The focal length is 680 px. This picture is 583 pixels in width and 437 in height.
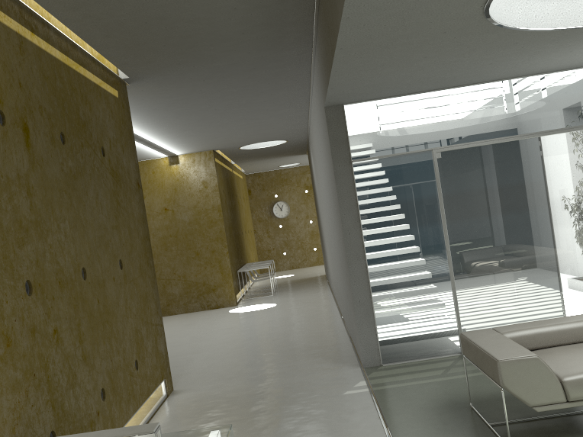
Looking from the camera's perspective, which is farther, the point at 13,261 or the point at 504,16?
the point at 504,16

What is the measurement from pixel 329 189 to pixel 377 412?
376cm

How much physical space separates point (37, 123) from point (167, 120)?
5.36 m

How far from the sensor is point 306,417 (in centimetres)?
549

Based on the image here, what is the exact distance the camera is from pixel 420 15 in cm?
406

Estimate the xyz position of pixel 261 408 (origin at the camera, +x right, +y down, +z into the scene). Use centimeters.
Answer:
(-27, 169, 596)

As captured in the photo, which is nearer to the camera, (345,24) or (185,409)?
(345,24)

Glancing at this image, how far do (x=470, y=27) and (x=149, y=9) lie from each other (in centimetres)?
230

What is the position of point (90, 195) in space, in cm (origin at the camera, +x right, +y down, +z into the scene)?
(-160, -18, 537)

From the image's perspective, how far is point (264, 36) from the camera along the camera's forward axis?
618 cm

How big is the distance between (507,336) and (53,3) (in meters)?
3.93

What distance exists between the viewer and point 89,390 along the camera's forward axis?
466 cm

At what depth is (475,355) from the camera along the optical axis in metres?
4.70

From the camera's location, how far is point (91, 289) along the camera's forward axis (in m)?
5.03

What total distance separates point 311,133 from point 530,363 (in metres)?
8.46

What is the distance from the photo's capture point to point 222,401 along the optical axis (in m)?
6.40

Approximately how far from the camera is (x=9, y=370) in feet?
11.6

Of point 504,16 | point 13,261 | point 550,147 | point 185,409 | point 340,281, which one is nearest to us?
point 13,261

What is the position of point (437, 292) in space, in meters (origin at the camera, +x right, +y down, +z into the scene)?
(1.49, 0.76, 6.90)

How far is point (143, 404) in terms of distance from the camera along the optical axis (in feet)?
20.0

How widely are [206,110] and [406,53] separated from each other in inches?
194

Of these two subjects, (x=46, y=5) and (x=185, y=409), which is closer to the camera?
(x=46, y=5)

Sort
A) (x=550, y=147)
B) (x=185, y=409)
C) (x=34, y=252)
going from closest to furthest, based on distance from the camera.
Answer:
1. (x=34, y=252)
2. (x=185, y=409)
3. (x=550, y=147)
